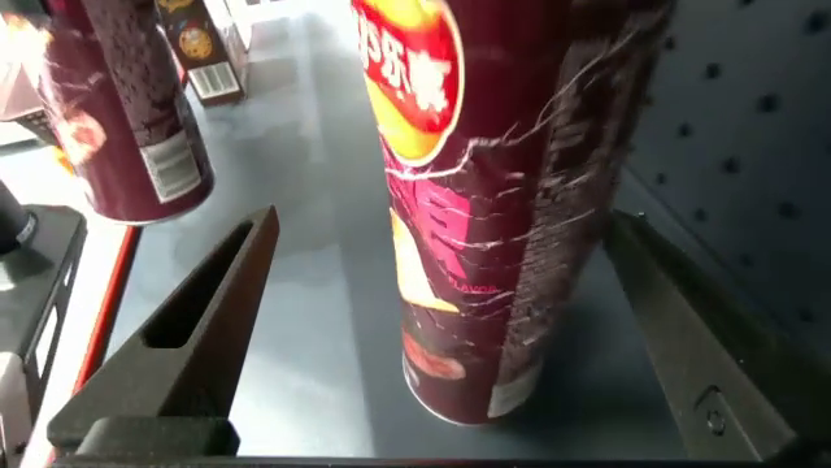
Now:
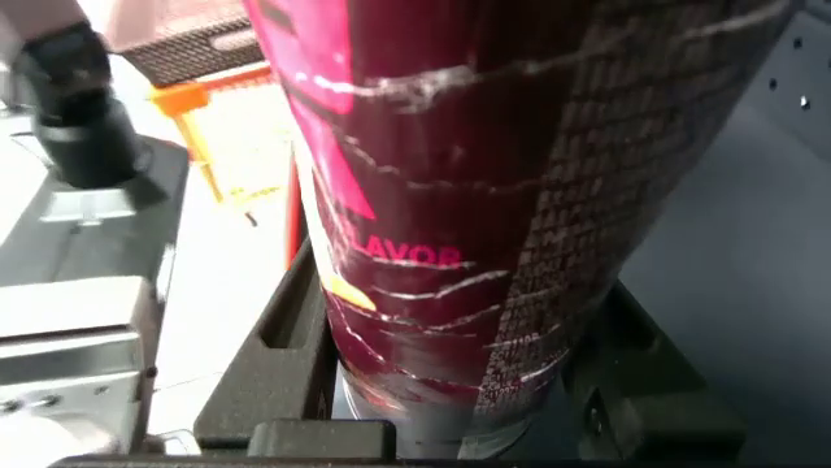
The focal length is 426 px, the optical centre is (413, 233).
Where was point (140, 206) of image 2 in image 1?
[21, 278]
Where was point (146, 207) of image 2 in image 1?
[26, 278]
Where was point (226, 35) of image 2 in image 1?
hidden
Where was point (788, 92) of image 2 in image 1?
hidden
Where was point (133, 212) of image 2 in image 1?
[12, 285]
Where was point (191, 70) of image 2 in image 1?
hidden
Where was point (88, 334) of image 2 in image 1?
out of view
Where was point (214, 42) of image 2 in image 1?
hidden
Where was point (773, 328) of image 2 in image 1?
hidden
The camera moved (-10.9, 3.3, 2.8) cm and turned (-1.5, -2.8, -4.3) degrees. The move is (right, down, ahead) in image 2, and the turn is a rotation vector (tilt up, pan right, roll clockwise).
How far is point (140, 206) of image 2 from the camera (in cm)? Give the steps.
In image 1: (21, 278)
Lens distortion: small
Corrected for the turn = (21, 278) rotated by (1.5, 2.8, 4.3) degrees = (57, 238)
Shift in x = 57 - 140 = -83 px
Pixels from centre = 57 - 413 = -356 px
Depth = (focal length · move right - pixels from centre · move ahead) / shift = (426 · (-10.9) - (-356) · 2.8) / (-83) = (-4643.4 - (-996.8)) / (-83) = -3646.6 / (-83) = 43.9 cm
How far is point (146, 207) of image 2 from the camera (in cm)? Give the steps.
In image 1: (26, 278)
Lens distortion: small
Corrected for the turn = (26, 278) rotated by (1.5, 2.8, 4.3) degrees = (61, 238)
Shift in x = 61 - 146 = -85 px
Pixels from centre = 61 - 413 = -352 px
Depth = (focal length · move right - pixels from centre · move ahead) / shift = (426 · (-10.9) - (-352) · 2.8) / (-85) = (-4643.4 - (-985.6)) / (-85) = -3657.8 / (-85) = 43.0 cm
